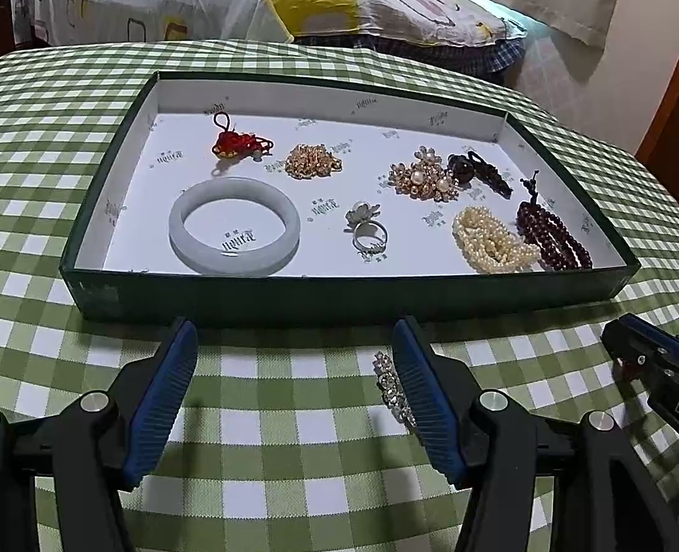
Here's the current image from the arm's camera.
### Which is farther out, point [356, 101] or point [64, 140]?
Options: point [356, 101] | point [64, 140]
point [356, 101]

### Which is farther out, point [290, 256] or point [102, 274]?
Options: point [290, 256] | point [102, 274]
point [290, 256]

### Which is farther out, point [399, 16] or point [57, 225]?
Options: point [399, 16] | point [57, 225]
point [399, 16]

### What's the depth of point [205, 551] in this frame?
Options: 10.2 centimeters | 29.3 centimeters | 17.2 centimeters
10.2 centimeters

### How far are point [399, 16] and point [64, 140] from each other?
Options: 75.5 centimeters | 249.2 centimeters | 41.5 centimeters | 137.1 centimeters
75.5 centimeters

